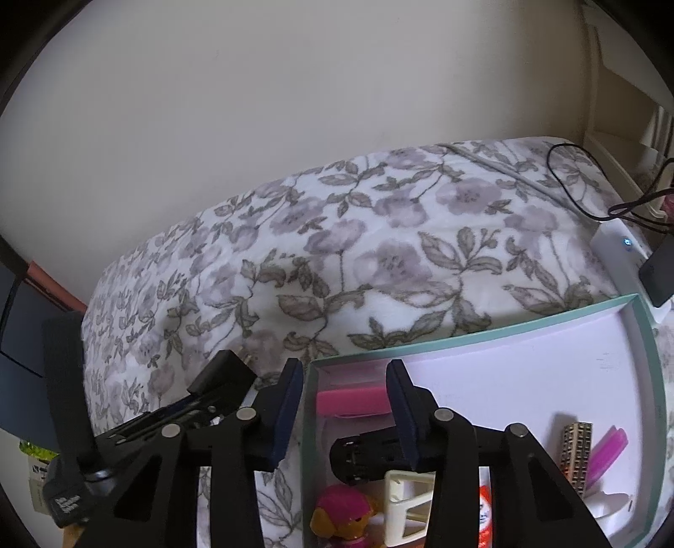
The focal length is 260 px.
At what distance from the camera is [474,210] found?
236mm

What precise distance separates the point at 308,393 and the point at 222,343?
0.448ft

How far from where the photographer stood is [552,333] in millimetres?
154

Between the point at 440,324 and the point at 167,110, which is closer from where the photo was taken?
the point at 440,324

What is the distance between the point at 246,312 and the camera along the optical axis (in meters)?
0.27

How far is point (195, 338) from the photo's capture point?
0.921 ft

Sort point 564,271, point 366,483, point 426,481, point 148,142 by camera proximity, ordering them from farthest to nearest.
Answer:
point 148,142 > point 564,271 > point 366,483 > point 426,481

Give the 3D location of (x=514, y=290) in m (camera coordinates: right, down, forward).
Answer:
(0.146, -0.006, 0.184)

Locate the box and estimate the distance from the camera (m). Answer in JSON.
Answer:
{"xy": [485, 337], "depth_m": 0.158}

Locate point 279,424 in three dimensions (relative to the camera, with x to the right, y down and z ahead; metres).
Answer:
(-0.020, 0.041, 0.076)

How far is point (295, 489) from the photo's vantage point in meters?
0.17

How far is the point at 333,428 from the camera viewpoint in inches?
7.13

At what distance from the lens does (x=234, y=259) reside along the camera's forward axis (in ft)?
1.06

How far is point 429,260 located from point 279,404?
7.41 inches

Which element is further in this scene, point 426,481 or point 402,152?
point 402,152

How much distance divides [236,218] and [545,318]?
0.41 meters

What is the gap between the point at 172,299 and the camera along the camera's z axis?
0.34m

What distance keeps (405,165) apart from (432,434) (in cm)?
32.5
